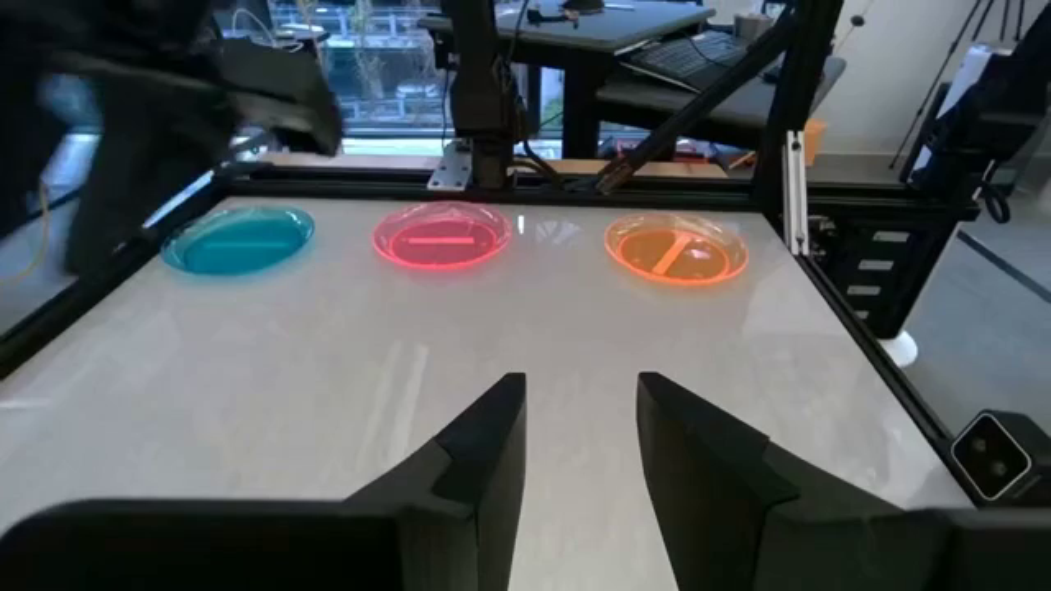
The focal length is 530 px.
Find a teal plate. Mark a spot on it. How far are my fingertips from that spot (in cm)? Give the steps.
Where the fingertips would meet: at (579, 394), depth ≈ 11.0 cm
Teal plate: at (242, 238), depth ≈ 60.4 cm
Forward = object depth - fingertip depth = 60.4 - 11.0 = 49.4 cm
Right of the fingertips ≈ -34.0 cm
Down from the fingertips ≈ -9.0 cm
Total distance = sqrt(forward^2 + right^2 + down^2) = sqrt(49.4^2 + (-34.0)^2 + (-9.0)^2) = 60.6 cm
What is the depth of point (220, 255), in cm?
57.6
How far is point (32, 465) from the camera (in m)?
0.35
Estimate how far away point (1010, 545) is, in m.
0.04
